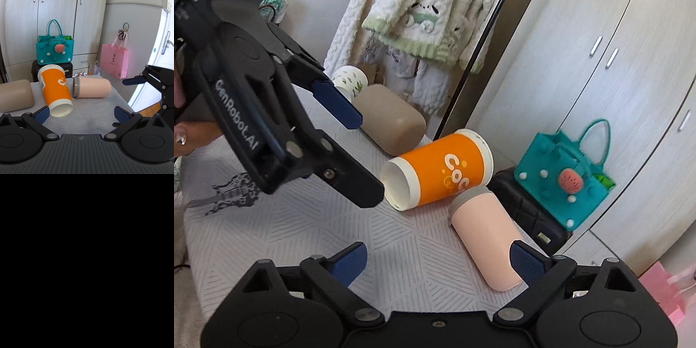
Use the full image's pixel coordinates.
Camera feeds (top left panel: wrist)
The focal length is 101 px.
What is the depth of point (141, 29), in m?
0.595
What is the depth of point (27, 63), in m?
0.844
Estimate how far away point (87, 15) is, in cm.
83.6
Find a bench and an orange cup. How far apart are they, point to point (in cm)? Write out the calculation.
Bench: at (90, 116), depth ≈ 25.7 cm
Orange cup: at (56, 90), depth ≈ 23.0 cm
Offset in the image plane ≈ 10.8 cm
Depth offset = 25.7 - 23.0 = 2.7 cm
Straight-line distance = √(offset in the image plane² + depth offset²) = √(10.8² + 2.7²) = 11.1 cm
